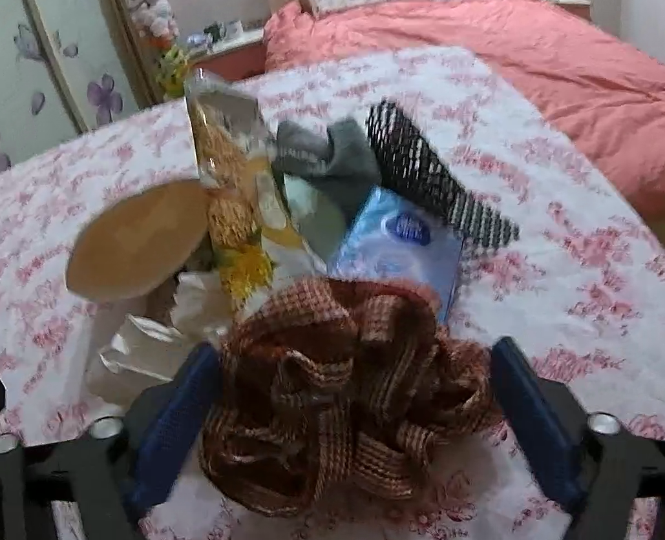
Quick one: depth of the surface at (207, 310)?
15.0 cm.

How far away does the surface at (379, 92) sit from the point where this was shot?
35.1 cm.

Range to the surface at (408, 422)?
11.9 cm.

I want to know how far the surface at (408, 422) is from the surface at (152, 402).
7.7 cm.

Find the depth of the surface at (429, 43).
120.2 cm.

